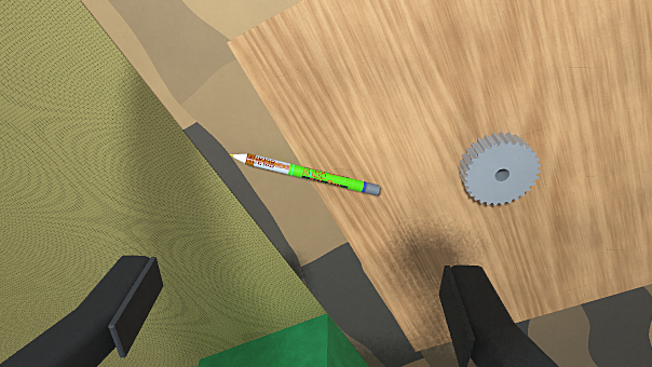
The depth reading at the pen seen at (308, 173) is 0.29 m.
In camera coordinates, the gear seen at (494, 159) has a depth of 0.27 m.
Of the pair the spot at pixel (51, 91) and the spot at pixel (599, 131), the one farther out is the spot at pixel (51, 91).
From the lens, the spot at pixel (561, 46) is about 0.25 m away.
